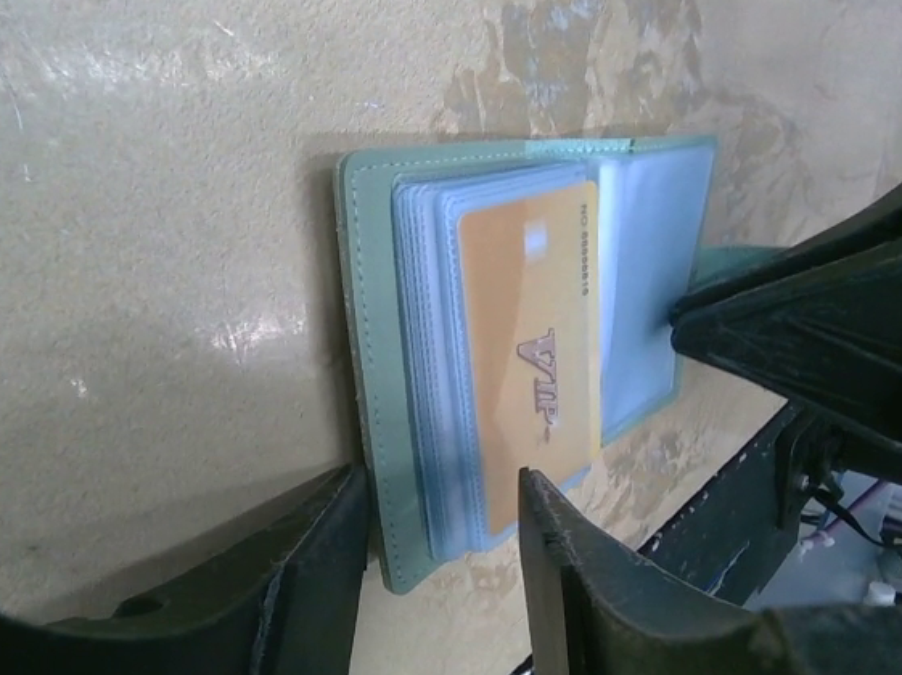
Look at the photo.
Identify whether the orange-gold card at (531, 248) is left or right of the gripper in the image.
right
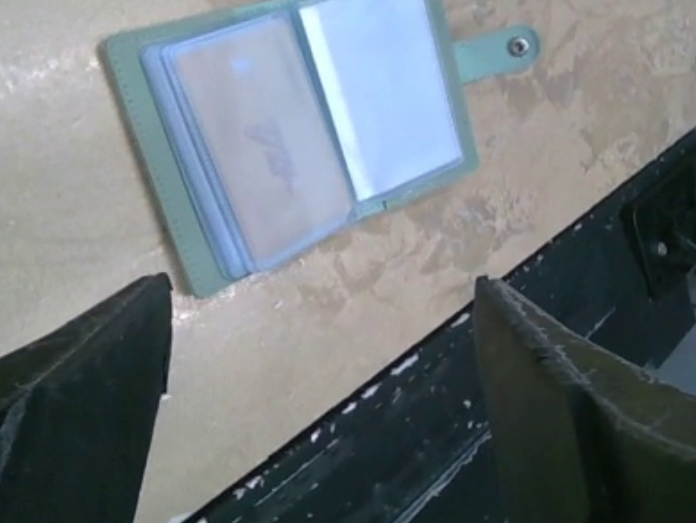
Identify whether the light teal card holder at (213, 253) is left or right of the gripper in the image.
left
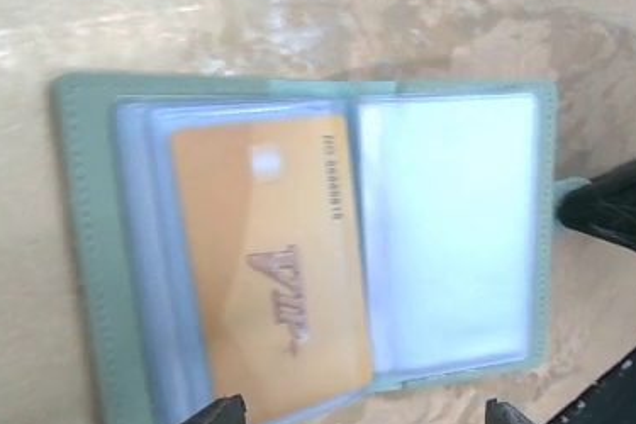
Identify whether the light teal card holder at (85, 95) is left or right of the gripper in the image.
left
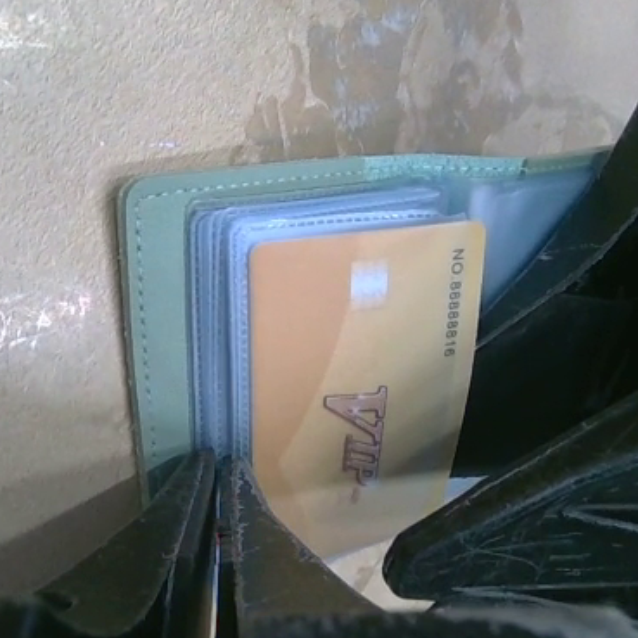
Identify whether the orange-gold card at (365, 319) is left or right of the gripper in the image.
right
